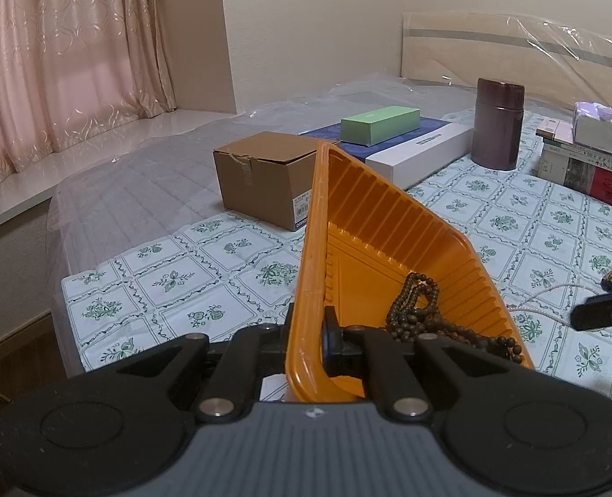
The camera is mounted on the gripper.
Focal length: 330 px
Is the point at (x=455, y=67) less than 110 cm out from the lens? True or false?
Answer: False
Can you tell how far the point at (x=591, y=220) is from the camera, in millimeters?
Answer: Maybe 415 mm.
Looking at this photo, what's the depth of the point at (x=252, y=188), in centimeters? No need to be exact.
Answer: Depth: 47 cm.
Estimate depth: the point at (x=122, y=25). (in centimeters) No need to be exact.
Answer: That's 125 cm.
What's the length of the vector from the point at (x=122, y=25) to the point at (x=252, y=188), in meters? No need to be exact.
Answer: ~1.60 m
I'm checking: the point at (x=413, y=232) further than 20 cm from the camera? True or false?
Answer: True
